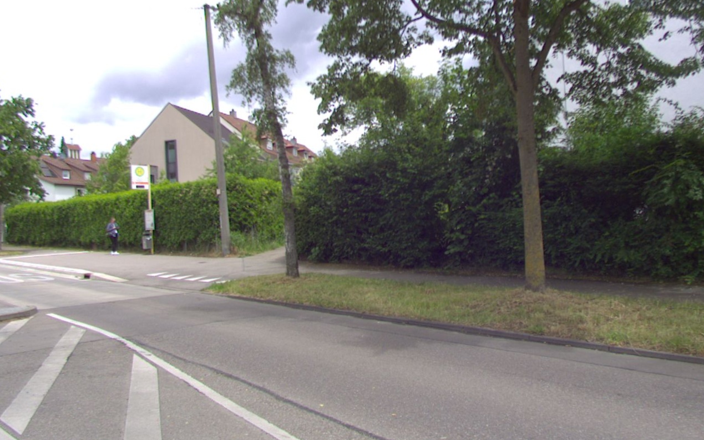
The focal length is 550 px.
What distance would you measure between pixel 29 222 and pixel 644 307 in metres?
41.9

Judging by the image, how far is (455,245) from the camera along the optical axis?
13.2 meters

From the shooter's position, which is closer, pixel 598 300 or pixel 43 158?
pixel 598 300

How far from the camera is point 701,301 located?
8926 millimetres

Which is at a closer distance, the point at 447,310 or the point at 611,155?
the point at 447,310

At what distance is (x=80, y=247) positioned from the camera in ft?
107

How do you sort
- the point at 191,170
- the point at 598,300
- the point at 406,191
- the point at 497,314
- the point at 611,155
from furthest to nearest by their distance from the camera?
1. the point at 191,170
2. the point at 406,191
3. the point at 611,155
4. the point at 598,300
5. the point at 497,314

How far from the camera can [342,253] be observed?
633 inches

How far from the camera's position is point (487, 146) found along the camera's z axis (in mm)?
12928

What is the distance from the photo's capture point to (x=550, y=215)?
11962 mm

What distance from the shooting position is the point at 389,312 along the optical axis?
373 inches

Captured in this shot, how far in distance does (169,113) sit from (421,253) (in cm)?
4327

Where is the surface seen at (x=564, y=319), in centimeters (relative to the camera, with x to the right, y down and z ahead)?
(295, 134, 757)

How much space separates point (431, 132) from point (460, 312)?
764 cm

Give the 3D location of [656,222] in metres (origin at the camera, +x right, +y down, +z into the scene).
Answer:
(5.77, 0.04, 10.28)

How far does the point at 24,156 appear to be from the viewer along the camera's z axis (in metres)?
33.0

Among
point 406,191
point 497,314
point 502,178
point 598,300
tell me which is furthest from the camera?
point 406,191

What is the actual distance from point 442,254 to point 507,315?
7.20 meters

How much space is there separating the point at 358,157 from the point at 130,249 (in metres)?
15.9

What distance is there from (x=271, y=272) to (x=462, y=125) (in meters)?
7.72

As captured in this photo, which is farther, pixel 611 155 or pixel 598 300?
pixel 611 155

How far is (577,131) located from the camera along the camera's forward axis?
47.3 feet

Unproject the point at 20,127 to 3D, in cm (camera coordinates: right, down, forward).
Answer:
(-1869, -507, 3202)
